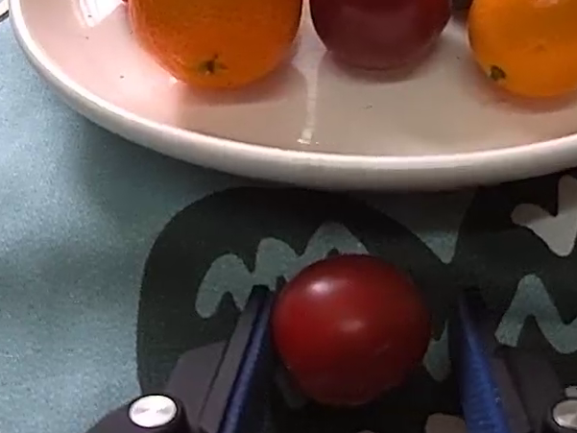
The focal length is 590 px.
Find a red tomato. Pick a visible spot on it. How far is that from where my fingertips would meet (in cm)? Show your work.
Where the fingertips would meet: at (361, 305), depth ≈ 13.1 cm
Red tomato: at (350, 328), depth ≈ 10.2 cm
Forward = object depth − fingertip depth = 10.2 − 13.1 = -2.9 cm
Right of the fingertips ≈ -0.2 cm
Down from the fingertips ≈ -0.3 cm
Straight-line distance = √(forward² + right² + down²) = √((-2.9)² + (-0.2)² + (-0.3)²) = 2.9 cm
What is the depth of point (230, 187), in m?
0.139
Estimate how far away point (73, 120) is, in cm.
15.7
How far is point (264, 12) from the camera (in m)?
0.141
